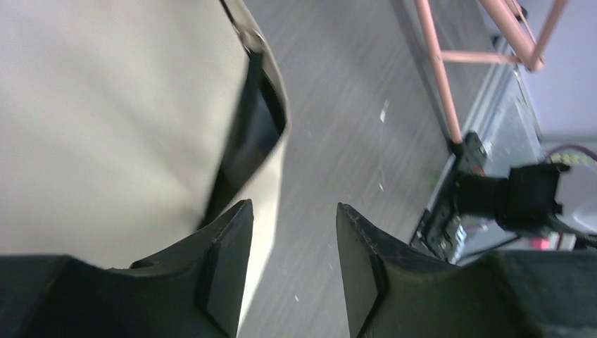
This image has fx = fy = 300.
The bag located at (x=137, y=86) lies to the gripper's left.
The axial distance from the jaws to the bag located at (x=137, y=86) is 4 in.
